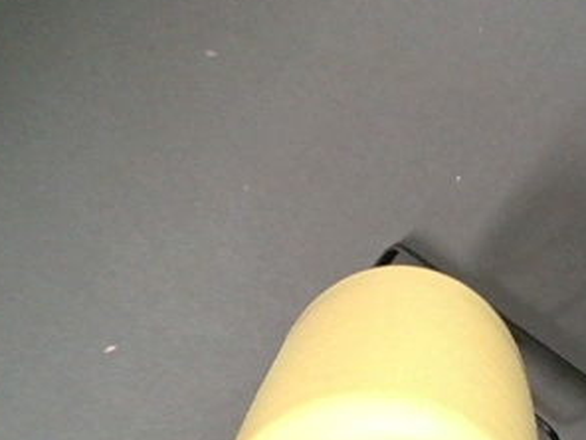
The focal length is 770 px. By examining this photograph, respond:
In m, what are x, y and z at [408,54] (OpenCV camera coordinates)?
(0.046, -0.065, 0.300)

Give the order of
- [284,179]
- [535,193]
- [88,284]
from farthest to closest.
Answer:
1. [88,284]
2. [284,179]
3. [535,193]

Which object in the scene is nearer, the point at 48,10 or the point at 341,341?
the point at 341,341

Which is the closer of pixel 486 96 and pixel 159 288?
pixel 486 96

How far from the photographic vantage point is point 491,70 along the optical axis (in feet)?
0.960

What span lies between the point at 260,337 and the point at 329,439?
19.6 cm

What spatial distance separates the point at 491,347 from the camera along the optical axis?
0.170 m

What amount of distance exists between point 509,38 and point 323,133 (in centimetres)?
8.2

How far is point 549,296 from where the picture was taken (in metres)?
0.293

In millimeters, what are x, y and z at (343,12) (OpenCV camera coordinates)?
(20, -81, 305)

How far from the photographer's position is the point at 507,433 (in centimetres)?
13.2

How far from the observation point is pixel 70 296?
1.115 ft

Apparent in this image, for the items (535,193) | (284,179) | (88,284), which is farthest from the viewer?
(88,284)

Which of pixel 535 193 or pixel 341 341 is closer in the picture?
pixel 341 341

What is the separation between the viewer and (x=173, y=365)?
0.331 metres

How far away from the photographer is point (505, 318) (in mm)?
296

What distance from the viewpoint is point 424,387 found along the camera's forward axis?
134 millimetres

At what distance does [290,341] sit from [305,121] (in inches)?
5.77

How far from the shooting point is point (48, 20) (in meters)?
0.334

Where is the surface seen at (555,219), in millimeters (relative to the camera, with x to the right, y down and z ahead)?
(103, -1, 290)

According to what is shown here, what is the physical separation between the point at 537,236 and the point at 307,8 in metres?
0.128

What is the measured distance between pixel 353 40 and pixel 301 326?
0.155m

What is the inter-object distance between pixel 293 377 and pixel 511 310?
0.557 feet
